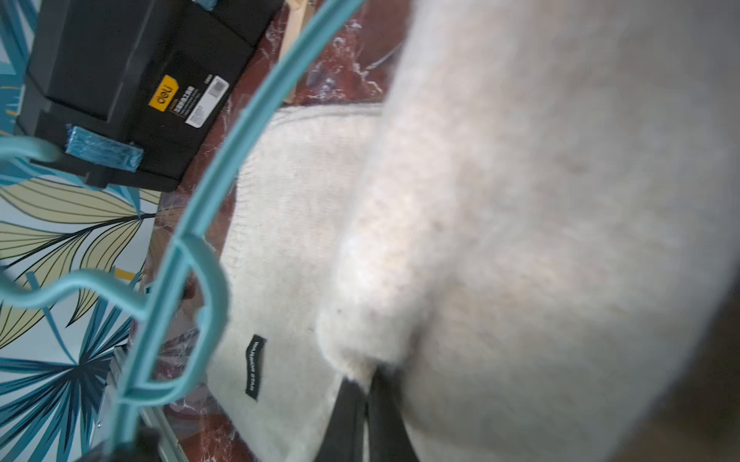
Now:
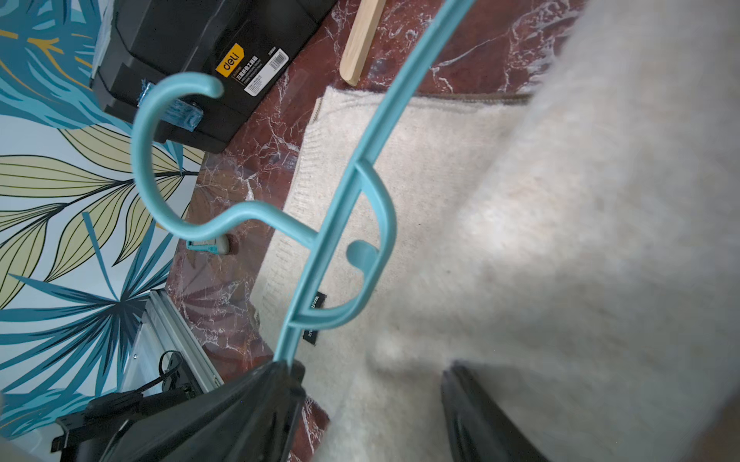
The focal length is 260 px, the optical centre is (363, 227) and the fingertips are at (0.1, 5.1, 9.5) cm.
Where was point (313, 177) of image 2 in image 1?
[250, 205]
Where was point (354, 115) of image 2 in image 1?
[283, 133]
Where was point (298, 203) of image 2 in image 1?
[237, 235]
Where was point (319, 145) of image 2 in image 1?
[253, 169]
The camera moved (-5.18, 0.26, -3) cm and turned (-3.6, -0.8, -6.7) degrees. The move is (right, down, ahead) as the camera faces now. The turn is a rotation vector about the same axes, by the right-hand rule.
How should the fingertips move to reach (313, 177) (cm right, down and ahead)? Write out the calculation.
Same point in image 1: (250, 205)
Lens distortion: small
Corrected for the turn = (250, 205) rotated by (3.6, 0.8, 6.7) degrees = (258, 176)
Parallax in x = 258 − 313 = -55 px
Pixels from centre = 258 − 363 = -105 px
Depth = (focal length × move right − pixels from centre × move ahead) / parallax = (260 × (-5.18) − (-105) × (-3)) / (-55) = (-1346.8 − 315) / (-55) = -1661.8 / (-55) = 30.2 cm
Right of the camera ≈ -5.8 cm
Down from the camera ≈ -5.4 cm
Offset = (right, down, depth) − fingertips = (-5.8, -5.4, 30.2) − (0.1, 5.1, 9.5) = (-5.9, -10.5, 20.7) cm
Between the fingers? no
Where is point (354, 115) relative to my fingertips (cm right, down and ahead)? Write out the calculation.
Same point in image 1: (283, 133)
Lens distortion: small
Corrected for the turn = (283, 133) rotated by (3.6, 0.8, 6.7) degrees = (298, 106)
Parallax in x = 298 − 354 = -56 px
Pixels from centre = 298 − 363 = -65 px
Depth = (focal length × move right − pixels from centre × move ahead) / parallax = (260 × (-5.18) − (-65) × (-3)) / (-56) = (-1346.8 − 195) / (-56) = -1541.8 / (-56) = 27.5 cm
Right of the camera ≈ -1.0 cm
Down from the camera ≈ -11.0 cm
Offset = (right, down, depth) − fingertips = (-1.0, -11.0, 27.5) − (0.1, 5.1, 9.5) = (-1.1, -16.1, 18.0) cm
Between the fingers? no
